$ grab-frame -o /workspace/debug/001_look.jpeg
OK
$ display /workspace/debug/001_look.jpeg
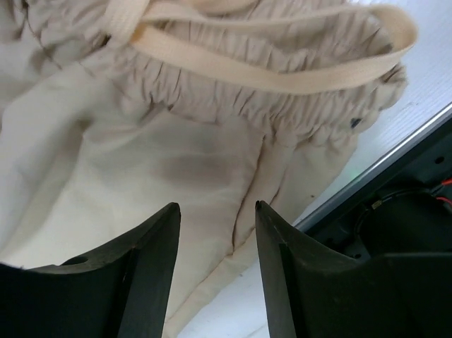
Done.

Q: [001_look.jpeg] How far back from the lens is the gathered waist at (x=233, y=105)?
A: 180 millimetres
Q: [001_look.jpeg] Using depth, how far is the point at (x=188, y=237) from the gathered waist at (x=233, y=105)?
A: 114 millimetres
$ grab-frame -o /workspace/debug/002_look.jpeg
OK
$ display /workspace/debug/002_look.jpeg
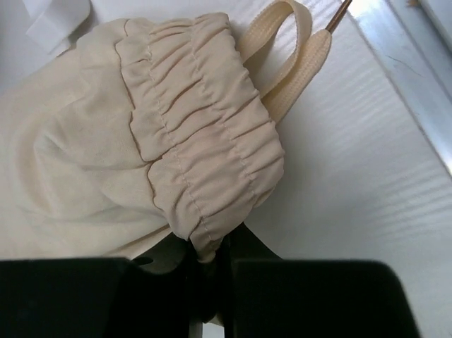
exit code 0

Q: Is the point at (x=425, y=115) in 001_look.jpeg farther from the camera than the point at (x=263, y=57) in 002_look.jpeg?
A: Yes
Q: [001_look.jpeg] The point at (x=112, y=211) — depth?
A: 218 millimetres
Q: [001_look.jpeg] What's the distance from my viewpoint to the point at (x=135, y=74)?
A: 171 millimetres
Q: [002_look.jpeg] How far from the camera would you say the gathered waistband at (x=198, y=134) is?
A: 100 millimetres
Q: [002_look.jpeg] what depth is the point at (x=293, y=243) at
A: 153 millimetres
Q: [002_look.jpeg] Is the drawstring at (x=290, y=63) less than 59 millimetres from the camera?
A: No
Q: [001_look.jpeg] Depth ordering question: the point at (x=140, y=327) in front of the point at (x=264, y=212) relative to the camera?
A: Yes
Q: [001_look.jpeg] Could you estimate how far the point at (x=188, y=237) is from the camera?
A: 228 millimetres
